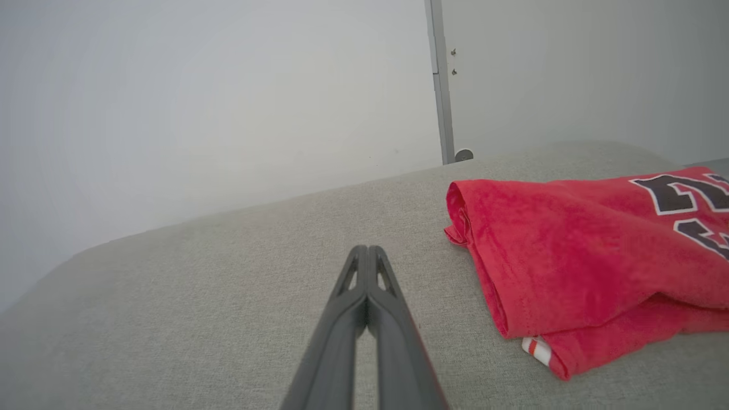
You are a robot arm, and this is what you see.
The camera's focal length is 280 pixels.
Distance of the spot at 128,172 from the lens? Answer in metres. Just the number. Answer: 0.731
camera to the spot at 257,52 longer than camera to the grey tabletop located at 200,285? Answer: Yes.
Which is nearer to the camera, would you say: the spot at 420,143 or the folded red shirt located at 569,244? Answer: folded red shirt located at 569,244
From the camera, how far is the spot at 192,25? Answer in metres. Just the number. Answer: 0.530
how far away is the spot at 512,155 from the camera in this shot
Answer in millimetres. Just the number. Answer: 409
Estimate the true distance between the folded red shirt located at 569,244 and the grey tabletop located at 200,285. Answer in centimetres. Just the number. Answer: 36.8
